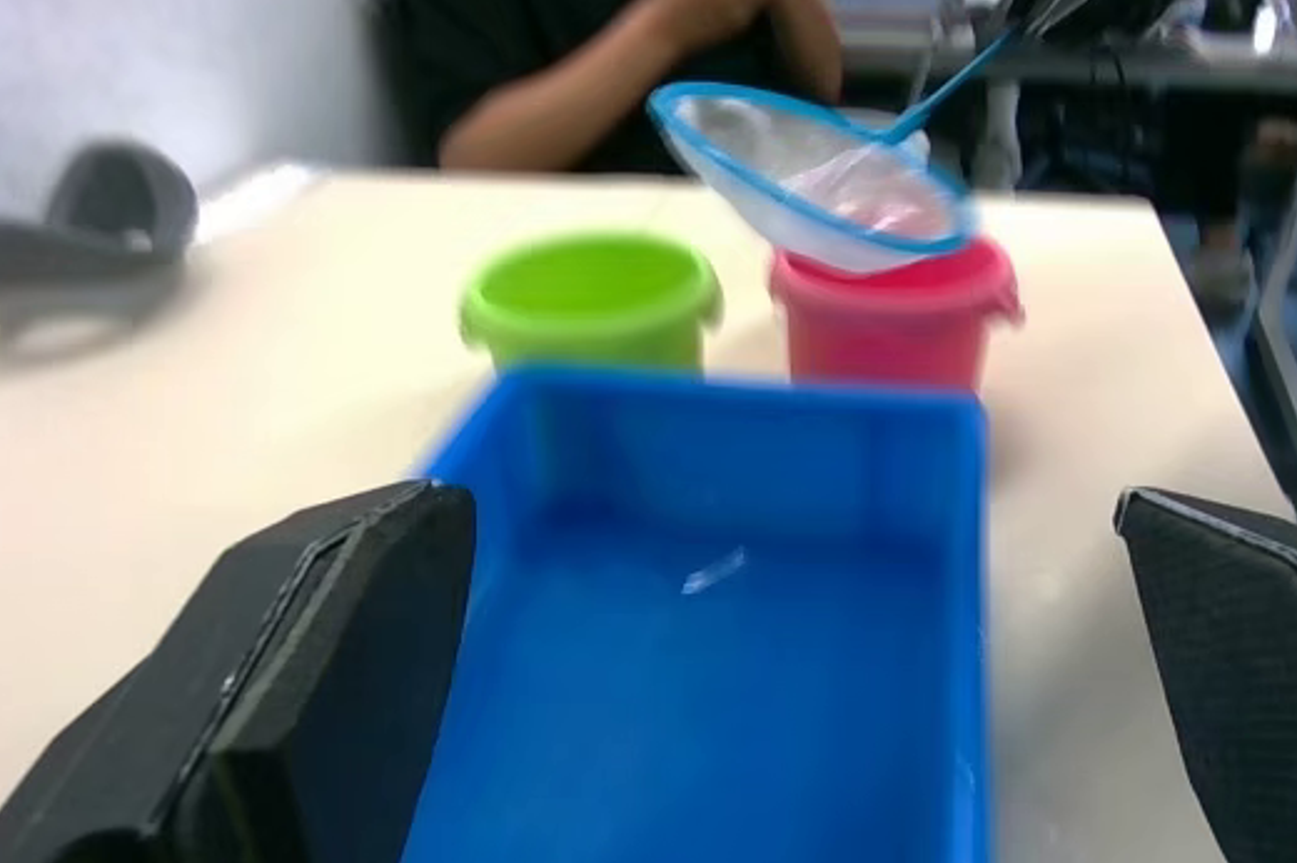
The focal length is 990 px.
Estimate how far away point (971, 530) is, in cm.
31.4
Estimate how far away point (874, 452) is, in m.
0.38
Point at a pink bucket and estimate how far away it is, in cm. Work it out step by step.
Location: (906, 325)
Endpoints: (790, 328), (1021, 310)
Size in pixels = sqrt((1021 - 790)^2 + (328 - 310)^2) = 232 px
Physical size ≈ 10.7 cm
Depth = focal length * physical size / size in pixels = 990 * 10.7 / 232 = 45.7 cm
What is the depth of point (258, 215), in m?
0.84
